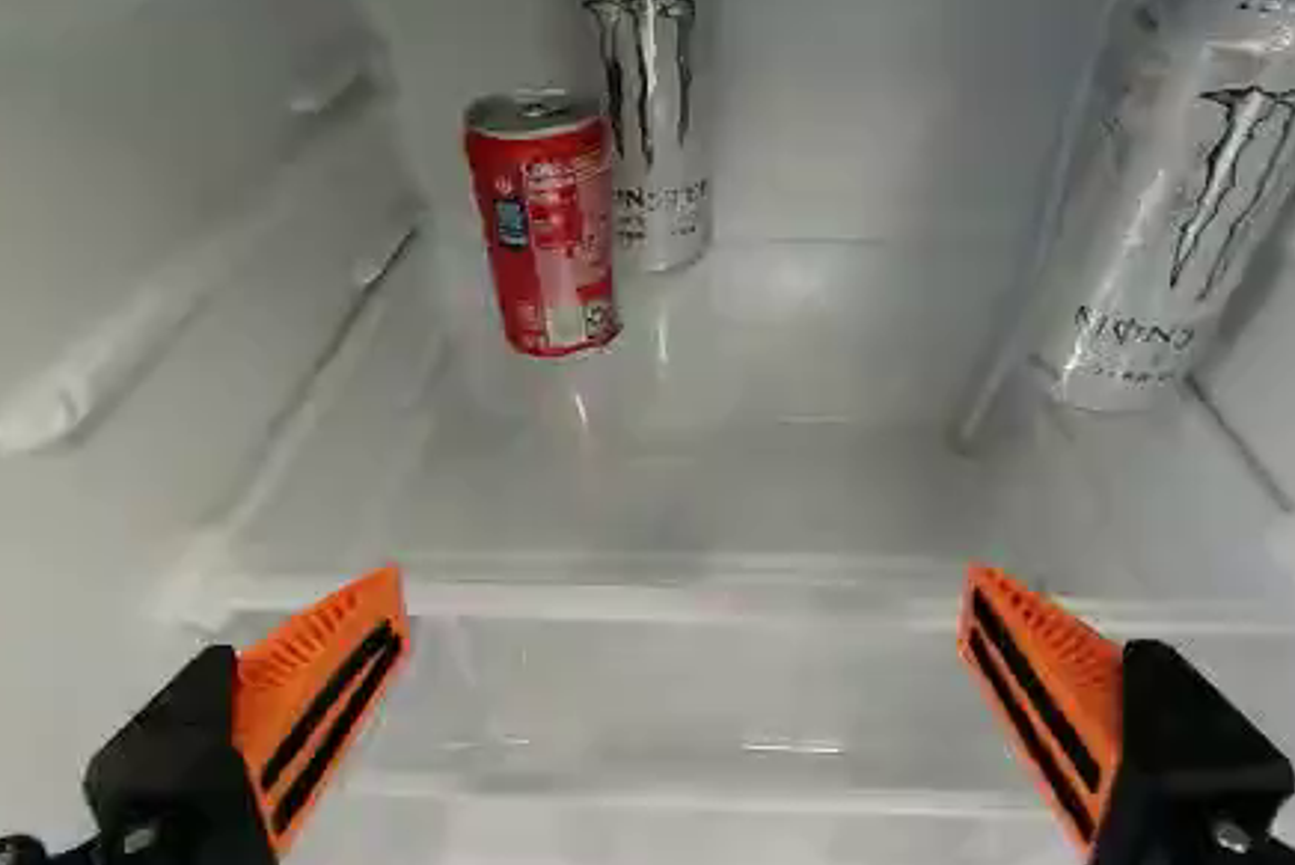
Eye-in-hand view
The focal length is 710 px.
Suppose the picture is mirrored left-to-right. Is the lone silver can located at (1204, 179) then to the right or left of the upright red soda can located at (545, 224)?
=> left
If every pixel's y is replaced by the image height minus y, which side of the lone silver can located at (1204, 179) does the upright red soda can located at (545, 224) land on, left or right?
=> left
